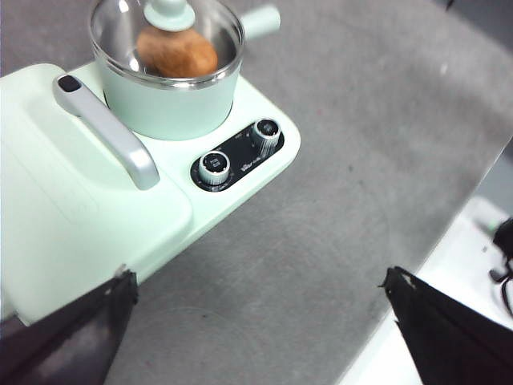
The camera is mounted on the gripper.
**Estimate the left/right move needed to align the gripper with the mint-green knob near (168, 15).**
92 mm left

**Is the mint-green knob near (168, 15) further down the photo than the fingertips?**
no

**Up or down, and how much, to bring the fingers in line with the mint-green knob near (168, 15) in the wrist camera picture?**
108 mm up

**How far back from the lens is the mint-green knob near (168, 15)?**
around 355 mm

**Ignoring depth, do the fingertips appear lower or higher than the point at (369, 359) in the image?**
higher

